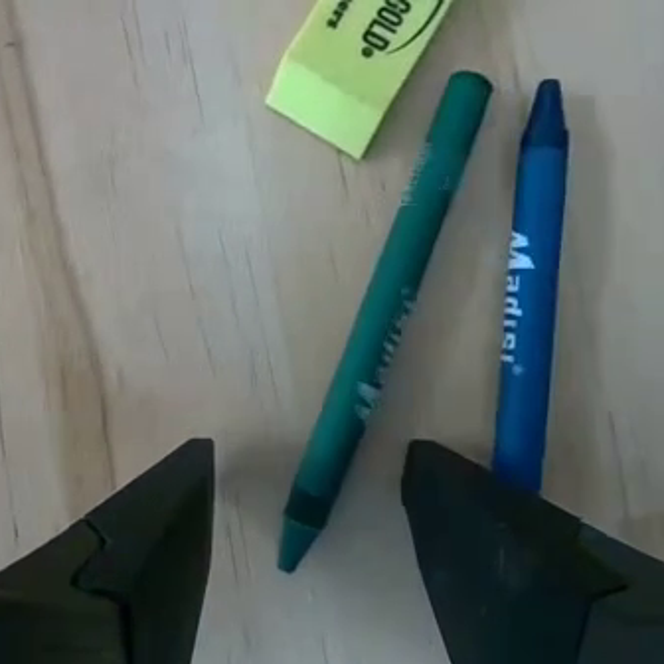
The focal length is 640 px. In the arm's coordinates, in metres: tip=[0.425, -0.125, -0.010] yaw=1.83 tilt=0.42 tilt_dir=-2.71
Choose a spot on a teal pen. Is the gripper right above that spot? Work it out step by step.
Teal pen: at (388, 303)
Where the gripper would land: (322, 473)
Gap right in the picture ≈ 0.011 m
Gap up in the picture ≈ 0.028 m
Picture right, in the arm's axes = (cos(yaw), sin(yaw)) = (cos(1.83), sin(1.83)) = (-0.256, 0.967)
Picture up, in the arm's axes = (-sin(yaw), cos(yaw)) = (-0.967, -0.256)
Move = gap right × picture right + gap up × picture up = 0.011 × (-0.256, 0.967) + 0.028 × (-0.967, -0.256) = (-0.030, 0.003) m
Goal = tip + move = (0.425, -0.125) + (-0.030, 0.003) = (0.395, -0.122) m
Distance to move = √((-0.030)² + 0.003²) = 0.030 m
Lined up (within 0.02 m)? 0.030 ≥ 0.02, so no
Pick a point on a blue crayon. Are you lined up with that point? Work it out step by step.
Blue crayon: at (546, 139)
Where the gripper would land: (322, 473)
Gap right in the picture ≈ 0.036 m
Gap up in the picture ≈ 0.055 m
Picture right, in the arm's axes = (cos(yaw), sin(yaw)) = (cos(1.83), sin(1.83)) = (-0.256, 0.967)
Picture up, in the arm's axes = (-sin(yaw), cos(yaw)) = (-0.967, -0.256)
Move = gap right × picture right + gap up × picture up = 0.036 × (-0.256, 0.967) + 0.055 × (-0.967, -0.256) = (-0.062, 0.021) m
Goal = tip + move = (0.425, -0.125) + (-0.062, 0.021) = (0.363, -0.104) m
Distance to move = √((-0.062)² + 0.021²) = 0.065 m
Lined up (within 0.02 m)? 0.065 ≥ 0.02, so no
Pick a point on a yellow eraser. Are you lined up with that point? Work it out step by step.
Yellow eraser: at (362, 40)
Where the gripper would land: (322, 473)
Gap right in the picture ≈ 0.007 m
Gap up in the picture ≈ 0.073 m
Picture right, in the arm's axes = (cos(yaw), sin(yaw)) = (cos(1.83), sin(1.83)) = (-0.256, 0.967)
Picture up, in the arm's axes = (-sin(yaw), cos(yaw)) = (-0.967, -0.256)
Move = gap right × picture right + gap up × picture up = 0.007 × (-0.256, 0.967) + 0.073 × (-0.967, -0.256) = (-0.072, -0.012) m
Goal = tip + move = (0.425, -0.125) + (-0.072, -0.012) = (0.353, -0.137) m
Distance to move = √((-0.072)² + (-0.012)²) = 0.073 m
Lined up (within 0.02 m)? 0.073 ≥ 0.02, so no
